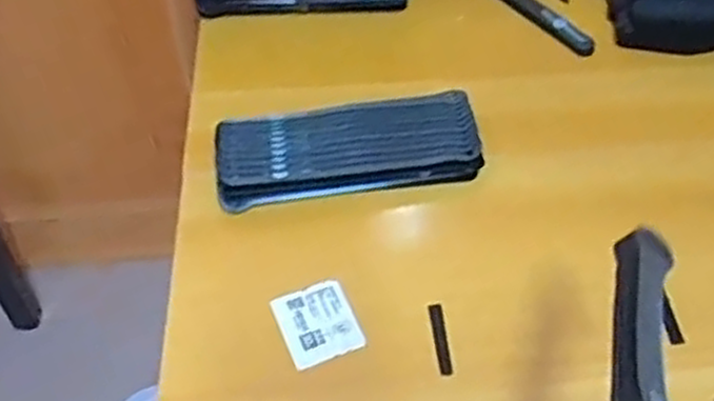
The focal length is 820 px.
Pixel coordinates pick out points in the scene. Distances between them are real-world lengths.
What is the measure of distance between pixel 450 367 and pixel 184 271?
201 millimetres

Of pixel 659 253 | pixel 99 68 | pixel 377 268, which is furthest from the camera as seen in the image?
pixel 99 68

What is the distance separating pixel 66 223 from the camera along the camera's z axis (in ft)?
3.786

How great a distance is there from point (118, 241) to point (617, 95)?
731 millimetres

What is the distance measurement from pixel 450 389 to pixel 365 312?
0.080 m

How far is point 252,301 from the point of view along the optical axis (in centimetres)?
58.7

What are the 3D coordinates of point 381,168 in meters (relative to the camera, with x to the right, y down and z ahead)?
(0.020, -0.025, 0.643)

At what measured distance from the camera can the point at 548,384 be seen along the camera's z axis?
1.745 ft

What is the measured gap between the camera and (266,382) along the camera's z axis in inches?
21.79

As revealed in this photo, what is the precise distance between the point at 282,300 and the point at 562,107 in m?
0.299

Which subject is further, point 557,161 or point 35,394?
point 35,394

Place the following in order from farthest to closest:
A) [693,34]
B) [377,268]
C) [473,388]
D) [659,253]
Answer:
[693,34]
[377,268]
[473,388]
[659,253]

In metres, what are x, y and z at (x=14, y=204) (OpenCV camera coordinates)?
(-0.441, 0.004, 1.117)

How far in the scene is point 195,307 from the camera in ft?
1.924

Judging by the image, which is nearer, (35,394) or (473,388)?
(473,388)

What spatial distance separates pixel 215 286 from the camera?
1.955ft

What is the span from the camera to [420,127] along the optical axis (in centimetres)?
65.9

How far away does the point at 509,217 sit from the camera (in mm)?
628

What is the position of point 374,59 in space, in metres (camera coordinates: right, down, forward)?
(0.019, -0.147, 0.850)

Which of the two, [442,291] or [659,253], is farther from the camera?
[442,291]

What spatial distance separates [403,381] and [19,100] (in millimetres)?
663

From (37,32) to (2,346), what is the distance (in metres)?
0.466

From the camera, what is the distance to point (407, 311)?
57.7 cm
